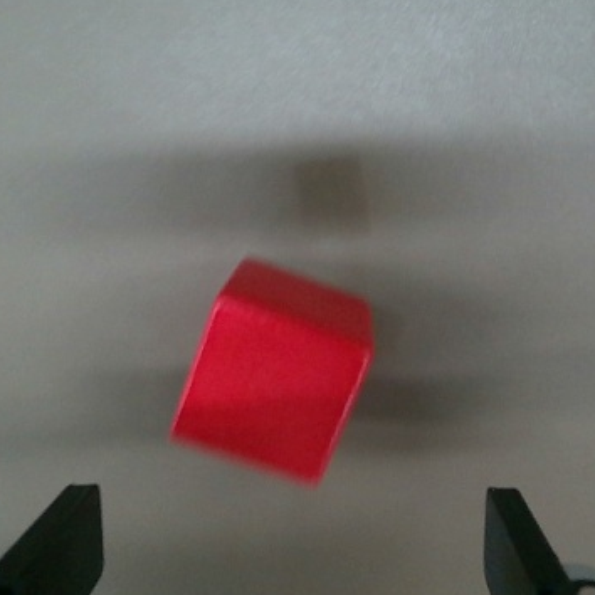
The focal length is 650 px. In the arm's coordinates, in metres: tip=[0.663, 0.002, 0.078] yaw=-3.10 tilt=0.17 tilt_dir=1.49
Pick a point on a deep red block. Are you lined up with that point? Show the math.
Deep red block: pixel (284, 353)
Spot straight below the gripper: (305, 423)
Offset right in the picture ≈ -0.006 m
Offset up in the picture ≈ 0.023 m
Picture right, in the arm's axes = (cos(yaw), sin(yaw)) = (cos(-3.10), sin(-3.10)) = (-0.999, -0.042)
Picture up, in the arm's axes = (-sin(yaw), cos(yaw)) = (0.042, -0.999)
Move = offset right * picture right + offset up * picture up = -0.006 * (-0.999, -0.042) + 0.023 * (0.042, -0.999) = (0.007, -0.023) m
Goal = tip + move = (0.663, 0.002) + (0.007, -0.023) = (0.670, -0.021) m
Length of the move = sqrt(0.007^2 + (-0.023)^2) = 0.024 m
Lined up (within 0.02 m)? 0.024 >= 0.02, so no
